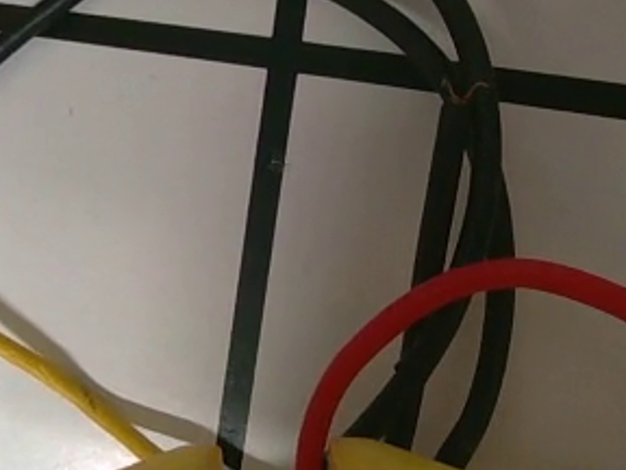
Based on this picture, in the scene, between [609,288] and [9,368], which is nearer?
[609,288]

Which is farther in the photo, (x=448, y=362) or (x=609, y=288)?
(x=448, y=362)

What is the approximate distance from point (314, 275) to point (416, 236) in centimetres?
1.4

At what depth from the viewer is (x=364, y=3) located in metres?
0.102

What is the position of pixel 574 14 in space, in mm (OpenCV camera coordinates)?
(30, -25, 99)

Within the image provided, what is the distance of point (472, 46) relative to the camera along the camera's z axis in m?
0.099

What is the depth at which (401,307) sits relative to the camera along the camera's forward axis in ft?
0.288

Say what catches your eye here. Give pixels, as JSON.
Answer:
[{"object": "red cable", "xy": [603, 283]}, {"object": "yellow cable", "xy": [27, 360]}]

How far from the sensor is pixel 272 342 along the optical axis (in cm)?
11.3

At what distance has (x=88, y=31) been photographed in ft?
0.369

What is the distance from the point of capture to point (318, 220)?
10.9cm

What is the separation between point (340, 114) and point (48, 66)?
0.135 feet

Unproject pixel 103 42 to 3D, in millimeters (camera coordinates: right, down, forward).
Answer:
(-28, -26, 112)

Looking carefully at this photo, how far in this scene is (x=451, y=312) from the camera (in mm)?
101

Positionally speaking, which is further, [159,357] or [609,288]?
[159,357]

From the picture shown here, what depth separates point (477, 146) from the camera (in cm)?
10.0

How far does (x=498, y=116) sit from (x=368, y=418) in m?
0.039

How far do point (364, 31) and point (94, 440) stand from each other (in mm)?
68
